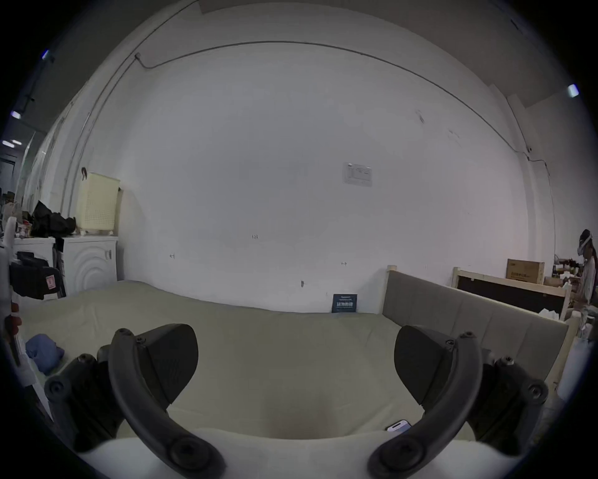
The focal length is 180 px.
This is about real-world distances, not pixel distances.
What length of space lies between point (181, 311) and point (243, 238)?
607 mm

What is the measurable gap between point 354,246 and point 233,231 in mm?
826

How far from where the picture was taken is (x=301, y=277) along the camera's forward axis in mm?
1150

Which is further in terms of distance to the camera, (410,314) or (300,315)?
(300,315)

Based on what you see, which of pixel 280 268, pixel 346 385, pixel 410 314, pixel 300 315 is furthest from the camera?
pixel 280 268

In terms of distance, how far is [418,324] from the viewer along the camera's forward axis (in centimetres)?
67.9

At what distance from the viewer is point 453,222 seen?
4.028ft

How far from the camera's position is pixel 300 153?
1155 mm

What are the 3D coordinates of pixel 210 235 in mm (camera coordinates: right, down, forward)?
(-610, -28, 1117)

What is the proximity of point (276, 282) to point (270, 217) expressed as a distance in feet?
1.40

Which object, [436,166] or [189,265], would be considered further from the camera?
[436,166]

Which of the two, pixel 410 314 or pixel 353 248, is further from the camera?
pixel 353 248

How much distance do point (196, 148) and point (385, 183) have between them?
4.840ft

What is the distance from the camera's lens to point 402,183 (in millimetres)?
1199

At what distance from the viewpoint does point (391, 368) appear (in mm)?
487

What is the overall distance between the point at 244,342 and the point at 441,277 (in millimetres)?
1609

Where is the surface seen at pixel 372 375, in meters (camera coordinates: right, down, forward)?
(0.259, 0.478, 0.470)

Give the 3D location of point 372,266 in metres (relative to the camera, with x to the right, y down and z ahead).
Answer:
(0.524, 0.190, 1.179)

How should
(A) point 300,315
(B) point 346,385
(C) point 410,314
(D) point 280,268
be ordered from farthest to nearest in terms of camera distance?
(D) point 280,268, (A) point 300,315, (C) point 410,314, (B) point 346,385

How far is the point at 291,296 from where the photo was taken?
1143 millimetres

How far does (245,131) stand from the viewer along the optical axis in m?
1.13

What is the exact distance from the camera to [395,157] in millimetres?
1197

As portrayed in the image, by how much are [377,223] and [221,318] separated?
1.18 metres
